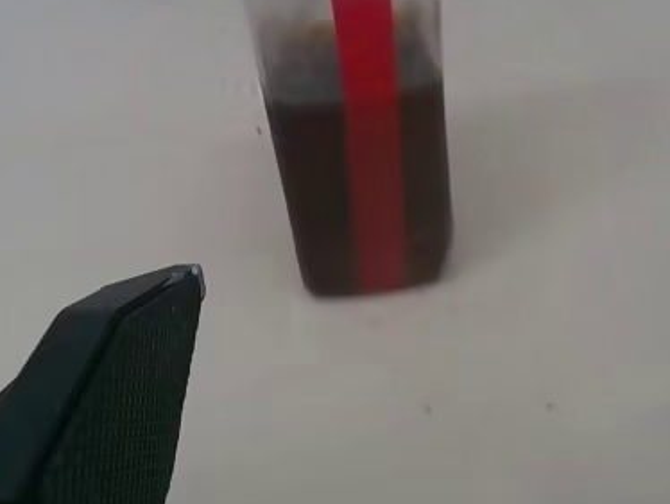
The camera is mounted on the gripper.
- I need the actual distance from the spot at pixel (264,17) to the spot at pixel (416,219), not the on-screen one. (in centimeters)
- 6.2 cm
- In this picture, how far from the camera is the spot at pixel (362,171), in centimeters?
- 17.2 cm
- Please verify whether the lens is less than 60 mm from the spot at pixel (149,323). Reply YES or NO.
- NO
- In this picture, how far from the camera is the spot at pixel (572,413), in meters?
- 0.152 m
